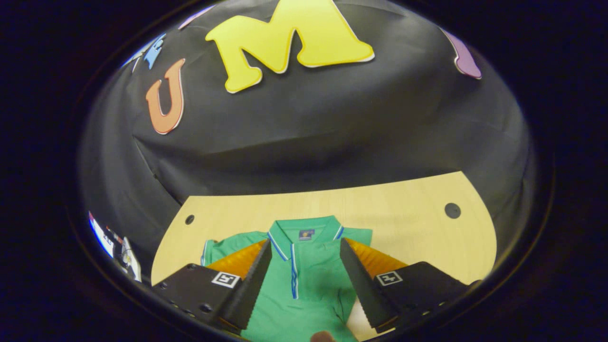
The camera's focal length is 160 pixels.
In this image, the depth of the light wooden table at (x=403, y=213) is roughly 12 inches.
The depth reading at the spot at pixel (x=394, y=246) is 9 inches.
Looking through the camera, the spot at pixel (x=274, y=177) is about 19 inches away.
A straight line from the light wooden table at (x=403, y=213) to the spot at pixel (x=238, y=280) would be 14 inches long.
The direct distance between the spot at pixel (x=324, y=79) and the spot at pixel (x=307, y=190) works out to 14 inches.
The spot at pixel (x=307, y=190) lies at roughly 19 inches from the camera.
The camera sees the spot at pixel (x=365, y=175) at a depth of 16 inches.
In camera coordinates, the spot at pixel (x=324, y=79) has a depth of 10 inches.
